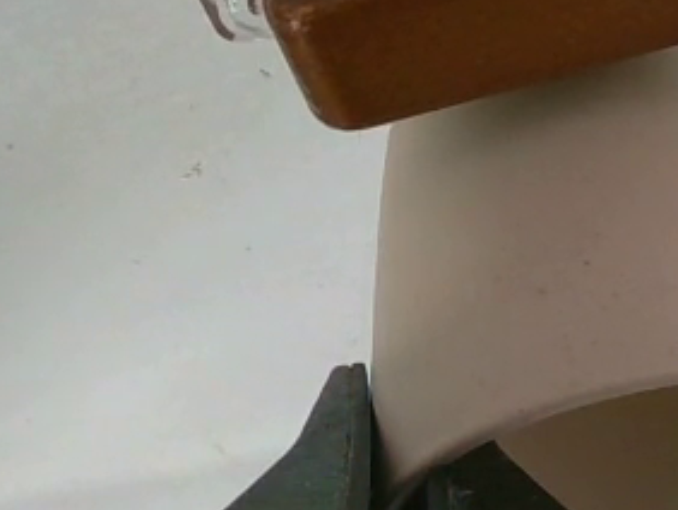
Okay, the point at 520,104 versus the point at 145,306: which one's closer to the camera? point at 520,104
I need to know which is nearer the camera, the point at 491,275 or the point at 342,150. point at 491,275
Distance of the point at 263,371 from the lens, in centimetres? 28.2
